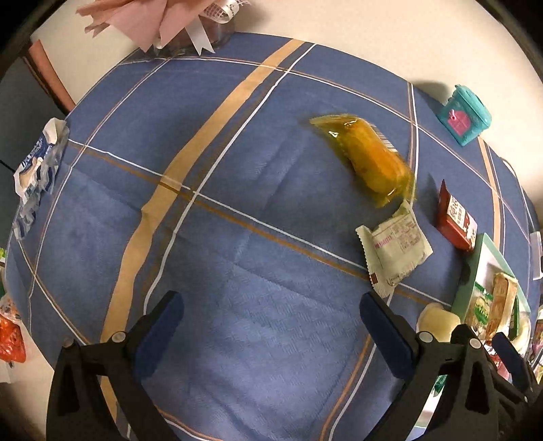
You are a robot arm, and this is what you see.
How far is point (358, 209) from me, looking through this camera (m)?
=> about 0.180 m
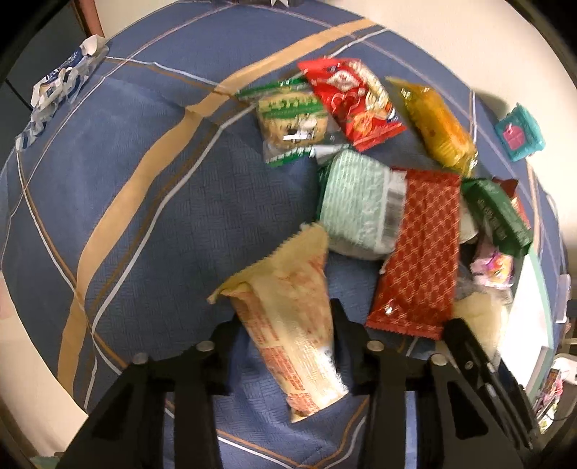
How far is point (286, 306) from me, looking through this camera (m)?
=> about 0.089 m
